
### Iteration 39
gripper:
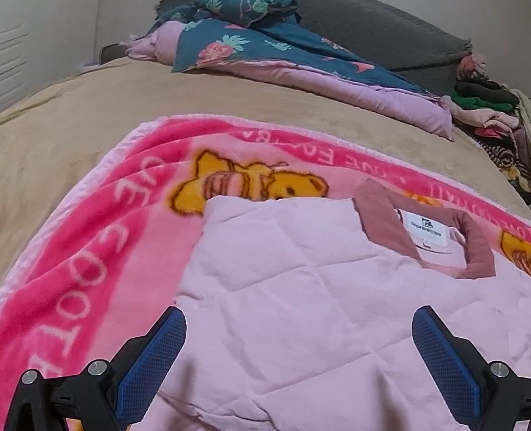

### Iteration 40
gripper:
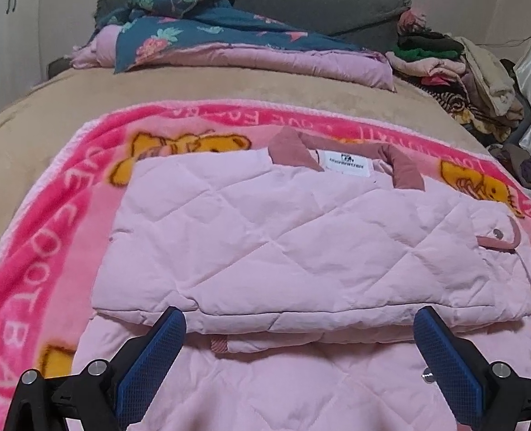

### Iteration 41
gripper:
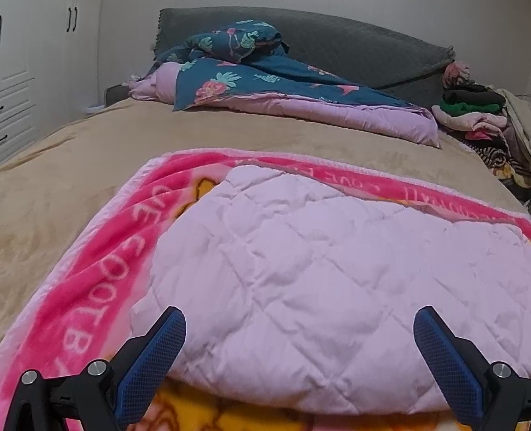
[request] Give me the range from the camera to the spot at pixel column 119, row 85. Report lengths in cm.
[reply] ~188.8 cm
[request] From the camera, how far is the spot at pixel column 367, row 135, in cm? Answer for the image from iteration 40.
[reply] ~54.7 cm
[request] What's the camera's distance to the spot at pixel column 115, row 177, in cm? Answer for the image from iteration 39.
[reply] ~33.8 cm
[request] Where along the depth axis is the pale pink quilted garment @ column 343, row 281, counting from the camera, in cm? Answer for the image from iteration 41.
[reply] ~22.6 cm
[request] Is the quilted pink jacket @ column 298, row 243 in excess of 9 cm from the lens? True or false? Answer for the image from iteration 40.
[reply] True
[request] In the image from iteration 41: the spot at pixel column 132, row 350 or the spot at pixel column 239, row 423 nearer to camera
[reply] The spot at pixel column 132, row 350
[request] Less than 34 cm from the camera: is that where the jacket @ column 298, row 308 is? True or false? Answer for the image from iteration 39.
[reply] True
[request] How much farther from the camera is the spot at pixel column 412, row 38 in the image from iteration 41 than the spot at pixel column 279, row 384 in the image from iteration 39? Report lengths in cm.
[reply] 142.7 cm
